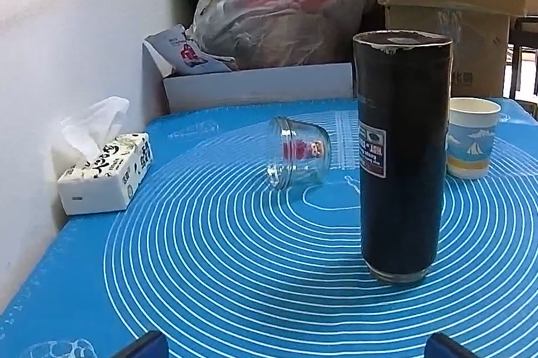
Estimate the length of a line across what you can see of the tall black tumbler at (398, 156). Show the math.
Actual size ≈ 6.3 cm
Endpoints: (359, 156), (445, 156)
Apparent size = 445 - 359 = 86 px
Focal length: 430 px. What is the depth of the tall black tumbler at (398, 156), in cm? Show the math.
Distance = focal length * actual size / apparent size = 430 * 6.3 / 86 = 31.5 cm
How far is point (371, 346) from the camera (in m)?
0.308
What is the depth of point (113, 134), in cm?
53.5
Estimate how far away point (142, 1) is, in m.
0.707
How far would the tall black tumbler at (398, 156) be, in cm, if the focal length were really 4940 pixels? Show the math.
Distance = focal length * actual size / apparent size = 4940 * 6.3 / 86 = 361.9 cm
